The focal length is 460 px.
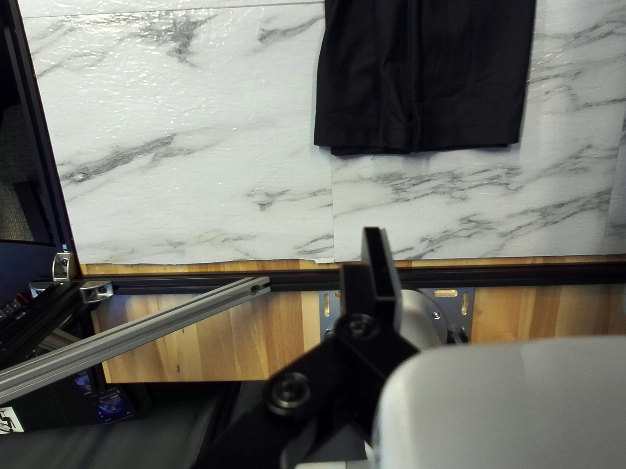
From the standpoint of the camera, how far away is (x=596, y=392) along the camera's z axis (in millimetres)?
69

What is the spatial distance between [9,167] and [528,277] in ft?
5.020

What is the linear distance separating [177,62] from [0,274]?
549mm

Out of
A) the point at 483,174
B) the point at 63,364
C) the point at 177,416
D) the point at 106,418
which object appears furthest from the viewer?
the point at 177,416

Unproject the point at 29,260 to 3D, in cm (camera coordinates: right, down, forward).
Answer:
(-47.0, 4.3, 76.7)

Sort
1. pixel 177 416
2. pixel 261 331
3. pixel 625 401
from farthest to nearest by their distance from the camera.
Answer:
1. pixel 177 416
2. pixel 261 331
3. pixel 625 401

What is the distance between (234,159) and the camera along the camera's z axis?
505 mm

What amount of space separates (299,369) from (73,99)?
49.6cm

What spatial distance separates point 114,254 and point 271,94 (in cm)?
26.5

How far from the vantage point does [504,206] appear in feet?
1.670

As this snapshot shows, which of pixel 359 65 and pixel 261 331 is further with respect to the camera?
pixel 261 331

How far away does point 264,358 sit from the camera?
1.951ft

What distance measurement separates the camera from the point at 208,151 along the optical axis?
50.3cm

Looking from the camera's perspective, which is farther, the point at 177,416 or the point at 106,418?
the point at 177,416

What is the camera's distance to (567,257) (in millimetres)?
526

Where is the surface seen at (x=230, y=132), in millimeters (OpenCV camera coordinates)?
(-89, -110, 495)

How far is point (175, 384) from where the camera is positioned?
1.083 meters

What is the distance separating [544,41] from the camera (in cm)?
45.3

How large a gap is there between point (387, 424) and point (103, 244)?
21.30 inches

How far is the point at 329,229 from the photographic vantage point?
1.729ft

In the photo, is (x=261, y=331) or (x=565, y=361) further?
(x=261, y=331)

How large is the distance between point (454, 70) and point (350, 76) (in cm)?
10.4

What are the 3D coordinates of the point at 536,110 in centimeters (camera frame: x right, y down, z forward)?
(23.2, -12.9, 47.4)
